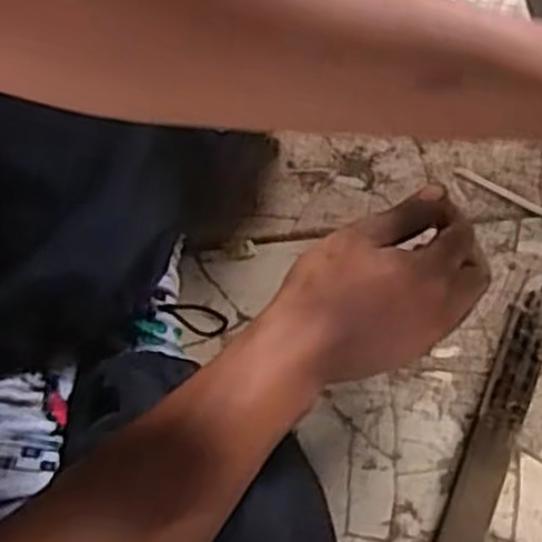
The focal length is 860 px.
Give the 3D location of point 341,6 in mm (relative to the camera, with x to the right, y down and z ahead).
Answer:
(26, -97, 313)

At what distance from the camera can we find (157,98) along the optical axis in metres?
0.333

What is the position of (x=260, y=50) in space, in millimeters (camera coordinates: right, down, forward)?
(-4, -81, 318)

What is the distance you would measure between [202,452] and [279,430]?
0.050m

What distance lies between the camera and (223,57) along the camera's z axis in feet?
1.055

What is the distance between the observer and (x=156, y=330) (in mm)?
546

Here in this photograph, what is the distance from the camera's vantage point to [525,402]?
553 mm

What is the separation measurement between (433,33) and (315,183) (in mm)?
324

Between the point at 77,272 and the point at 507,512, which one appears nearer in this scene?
the point at 77,272

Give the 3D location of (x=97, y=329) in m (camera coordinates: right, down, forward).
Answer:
(-0.096, 0.032, 0.486)

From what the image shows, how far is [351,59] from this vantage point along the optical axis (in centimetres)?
31.4

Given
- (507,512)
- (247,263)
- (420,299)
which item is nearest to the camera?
(420,299)

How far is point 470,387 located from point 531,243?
11.5cm

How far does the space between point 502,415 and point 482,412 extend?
0.013m

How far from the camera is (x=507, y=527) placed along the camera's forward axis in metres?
0.554

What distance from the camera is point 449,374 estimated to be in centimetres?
58.4

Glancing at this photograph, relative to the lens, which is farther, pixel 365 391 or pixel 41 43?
pixel 365 391

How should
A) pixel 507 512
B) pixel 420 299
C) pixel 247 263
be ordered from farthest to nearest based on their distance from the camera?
pixel 247 263
pixel 507 512
pixel 420 299

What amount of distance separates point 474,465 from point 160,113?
0.329 meters

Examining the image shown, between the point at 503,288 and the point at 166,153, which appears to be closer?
the point at 166,153

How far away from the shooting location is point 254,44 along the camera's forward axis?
0.318m

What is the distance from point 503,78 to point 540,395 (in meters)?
0.329

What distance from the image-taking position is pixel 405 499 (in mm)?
562
